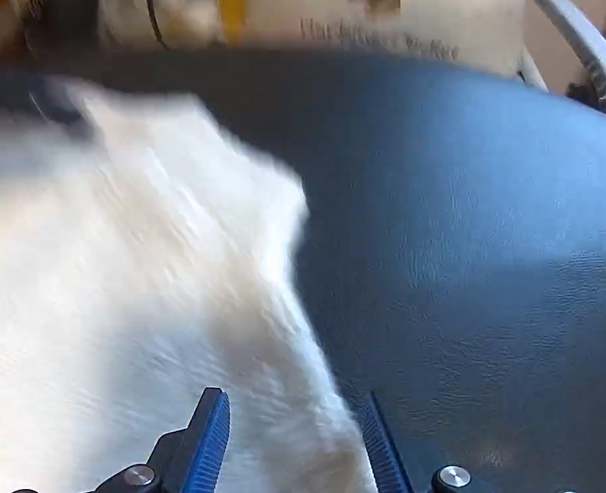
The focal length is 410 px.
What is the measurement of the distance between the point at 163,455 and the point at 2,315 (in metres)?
0.14

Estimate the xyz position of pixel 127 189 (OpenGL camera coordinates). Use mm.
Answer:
(-95, 33, -207)

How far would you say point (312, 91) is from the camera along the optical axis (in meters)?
0.27

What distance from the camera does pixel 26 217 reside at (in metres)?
0.20

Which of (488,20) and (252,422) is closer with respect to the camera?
(252,422)

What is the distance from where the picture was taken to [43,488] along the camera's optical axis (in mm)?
111

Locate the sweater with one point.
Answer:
[39,324]

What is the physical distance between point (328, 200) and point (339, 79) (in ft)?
0.42

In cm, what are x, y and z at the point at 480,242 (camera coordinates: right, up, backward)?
(8.6, 0.3, -18.5)

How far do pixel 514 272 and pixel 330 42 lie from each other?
1.989 ft

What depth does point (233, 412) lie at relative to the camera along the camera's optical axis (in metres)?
0.14

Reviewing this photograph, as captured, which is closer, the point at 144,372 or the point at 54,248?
the point at 144,372

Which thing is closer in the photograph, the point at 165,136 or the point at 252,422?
the point at 252,422

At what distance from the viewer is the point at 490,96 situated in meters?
0.28

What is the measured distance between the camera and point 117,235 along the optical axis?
0.19 meters

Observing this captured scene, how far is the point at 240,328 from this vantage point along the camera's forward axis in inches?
6.21

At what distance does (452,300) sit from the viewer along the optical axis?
16.7 cm

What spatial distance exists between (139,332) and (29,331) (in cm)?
5.8
